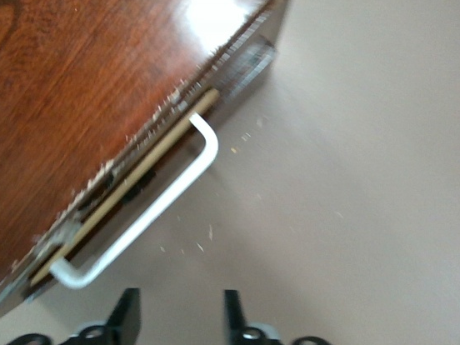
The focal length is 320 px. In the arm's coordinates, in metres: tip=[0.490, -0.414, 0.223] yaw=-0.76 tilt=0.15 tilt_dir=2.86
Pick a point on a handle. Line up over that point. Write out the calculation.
Handle: pixel (72, 278)
Spot straight below the gripper: (216, 209)
Gap right in the image ~ -0.100 m
Gap up in the image ~ -0.022 m
Image right, in the arm's axes = (cos(yaw), sin(yaw)) = (cos(-0.76), sin(-0.76)) = (0.725, -0.689)
Image up, in the arm's axes = (-sin(yaw), cos(yaw)) = (0.689, 0.725)
Move = gap right * image right + gap up * image up = -0.100 * (0.725, -0.689) + (-0.022) * (0.689, 0.725) = (-0.088, 0.053) m
Target = tip + move = (0.490, -0.414) + (-0.088, 0.053) = (0.402, -0.361) m
Length of the move = sqrt((-0.088)**2 + 0.053**2) = 0.103 m
Lined up before the move (within 0.02 m)? 0.103 >= 0.02, so no
